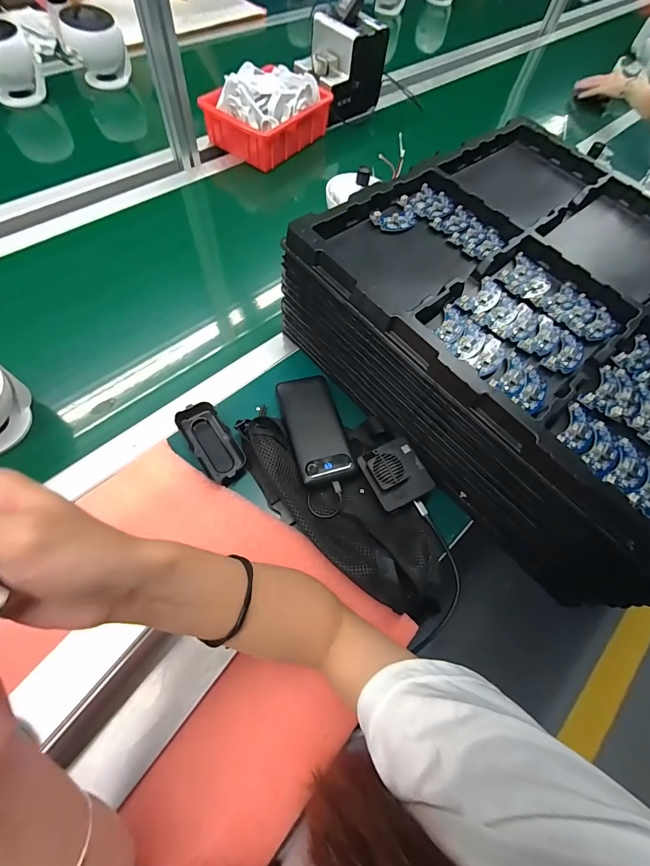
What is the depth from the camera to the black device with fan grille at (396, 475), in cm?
44.1
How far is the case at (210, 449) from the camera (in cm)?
45.9
